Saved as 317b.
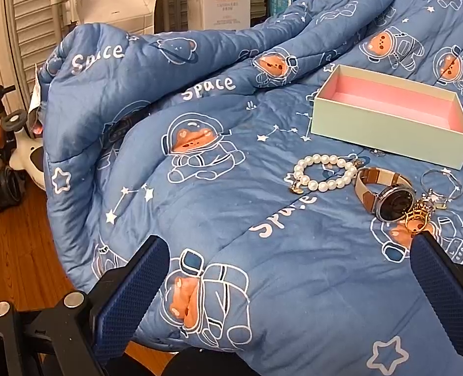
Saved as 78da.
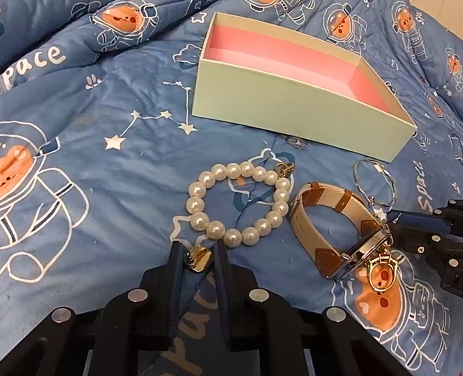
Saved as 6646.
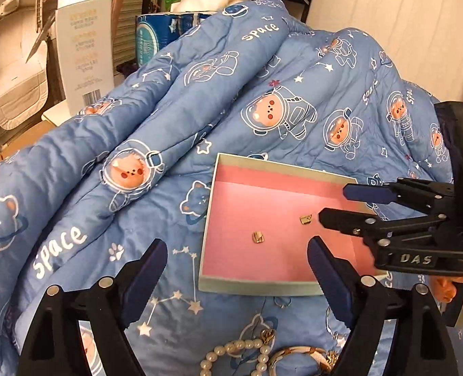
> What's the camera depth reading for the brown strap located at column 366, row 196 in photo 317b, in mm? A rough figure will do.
roughly 253 millimeters
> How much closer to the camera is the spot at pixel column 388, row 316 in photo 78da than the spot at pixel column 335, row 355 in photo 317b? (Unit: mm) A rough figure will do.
43 millimeters
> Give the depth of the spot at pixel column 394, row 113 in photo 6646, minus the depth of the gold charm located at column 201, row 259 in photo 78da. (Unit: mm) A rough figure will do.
218 millimeters
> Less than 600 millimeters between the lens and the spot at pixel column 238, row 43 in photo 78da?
yes
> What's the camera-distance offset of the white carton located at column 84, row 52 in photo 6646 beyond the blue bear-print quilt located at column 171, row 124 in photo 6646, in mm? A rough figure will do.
roughly 36 millimeters
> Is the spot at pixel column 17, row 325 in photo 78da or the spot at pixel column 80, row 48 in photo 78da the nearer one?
the spot at pixel column 17, row 325 in photo 78da
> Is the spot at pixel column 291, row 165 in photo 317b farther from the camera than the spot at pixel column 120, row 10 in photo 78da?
yes
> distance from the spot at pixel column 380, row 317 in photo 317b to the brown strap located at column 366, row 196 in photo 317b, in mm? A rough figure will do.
roughly 119 millimeters
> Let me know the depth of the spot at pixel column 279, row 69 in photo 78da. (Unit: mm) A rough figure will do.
roughly 275 millimeters
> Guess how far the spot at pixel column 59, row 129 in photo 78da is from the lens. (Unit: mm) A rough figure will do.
roughly 132 millimeters
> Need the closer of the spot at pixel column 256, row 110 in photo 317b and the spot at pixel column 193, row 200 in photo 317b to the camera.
the spot at pixel column 193, row 200 in photo 317b
